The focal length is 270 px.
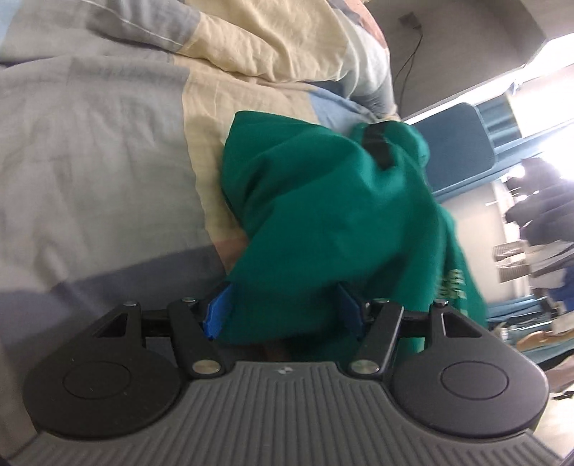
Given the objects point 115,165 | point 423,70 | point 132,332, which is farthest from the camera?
point 423,70

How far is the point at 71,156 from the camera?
3.93 inches

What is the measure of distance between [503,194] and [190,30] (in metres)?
2.446

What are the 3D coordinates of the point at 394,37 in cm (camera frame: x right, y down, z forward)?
(57.6, -101.8, 107.4)

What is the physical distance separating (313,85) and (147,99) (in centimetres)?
33.8

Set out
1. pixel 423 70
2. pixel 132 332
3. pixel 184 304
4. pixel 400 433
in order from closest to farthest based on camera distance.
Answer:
1. pixel 400 433
2. pixel 132 332
3. pixel 184 304
4. pixel 423 70

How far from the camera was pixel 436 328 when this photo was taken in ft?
0.242

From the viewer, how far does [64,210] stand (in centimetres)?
9.5

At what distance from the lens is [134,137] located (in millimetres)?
134

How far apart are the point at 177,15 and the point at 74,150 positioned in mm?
170

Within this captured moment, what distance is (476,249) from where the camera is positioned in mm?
1985

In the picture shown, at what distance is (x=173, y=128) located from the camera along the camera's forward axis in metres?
0.161

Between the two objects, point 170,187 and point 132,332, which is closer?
point 132,332

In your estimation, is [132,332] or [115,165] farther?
[115,165]

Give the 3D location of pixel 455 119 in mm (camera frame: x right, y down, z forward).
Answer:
(862, -559, 1089)

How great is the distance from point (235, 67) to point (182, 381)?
0.267 meters

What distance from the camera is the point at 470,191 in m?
1.911

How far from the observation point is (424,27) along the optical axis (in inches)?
37.76

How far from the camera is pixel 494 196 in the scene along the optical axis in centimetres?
177.1

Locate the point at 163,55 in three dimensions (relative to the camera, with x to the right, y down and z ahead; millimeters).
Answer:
(-101, -144, 173)

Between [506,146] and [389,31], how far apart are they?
1329mm

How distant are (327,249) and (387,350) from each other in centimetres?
7.7

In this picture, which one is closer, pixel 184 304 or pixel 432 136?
pixel 184 304
